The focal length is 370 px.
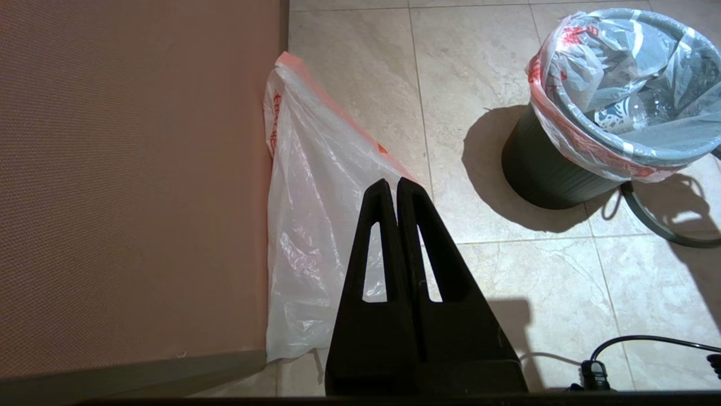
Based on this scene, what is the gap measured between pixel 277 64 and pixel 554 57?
0.39 m

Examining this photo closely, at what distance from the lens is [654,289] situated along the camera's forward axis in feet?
2.24

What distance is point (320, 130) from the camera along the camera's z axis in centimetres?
54.8

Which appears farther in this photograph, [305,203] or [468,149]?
[468,149]

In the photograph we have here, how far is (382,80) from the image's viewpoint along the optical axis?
2.702 feet

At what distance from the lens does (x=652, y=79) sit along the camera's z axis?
573mm

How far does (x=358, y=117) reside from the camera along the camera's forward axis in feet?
2.60

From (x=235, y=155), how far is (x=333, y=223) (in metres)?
0.17

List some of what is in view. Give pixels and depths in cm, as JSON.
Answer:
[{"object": "new bag", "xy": [315, 197], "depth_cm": 52.3}, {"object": "black bin", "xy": [551, 174], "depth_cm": 62.1}]

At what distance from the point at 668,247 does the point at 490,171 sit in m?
0.36

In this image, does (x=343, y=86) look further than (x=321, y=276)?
Yes

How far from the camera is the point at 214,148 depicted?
1.169 ft

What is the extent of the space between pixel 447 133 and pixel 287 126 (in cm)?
40.1

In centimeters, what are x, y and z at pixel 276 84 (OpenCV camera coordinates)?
(-11.4, -17.1, 52.0)

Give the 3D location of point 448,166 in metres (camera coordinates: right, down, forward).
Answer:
(0.184, -0.083, 0.762)

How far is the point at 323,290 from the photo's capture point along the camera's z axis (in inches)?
19.75

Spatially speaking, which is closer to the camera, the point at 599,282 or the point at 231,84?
the point at 231,84

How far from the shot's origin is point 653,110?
58.7cm
